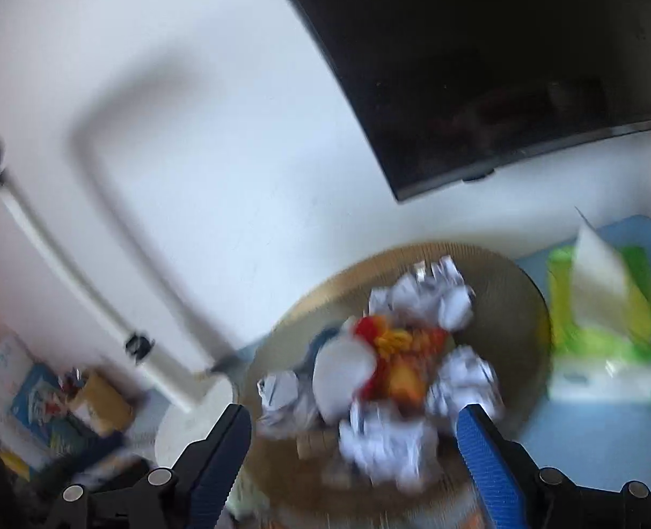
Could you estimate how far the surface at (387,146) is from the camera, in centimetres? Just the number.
21.2
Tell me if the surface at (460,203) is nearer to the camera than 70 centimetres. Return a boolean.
True
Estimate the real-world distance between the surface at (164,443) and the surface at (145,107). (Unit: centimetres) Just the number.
42.9
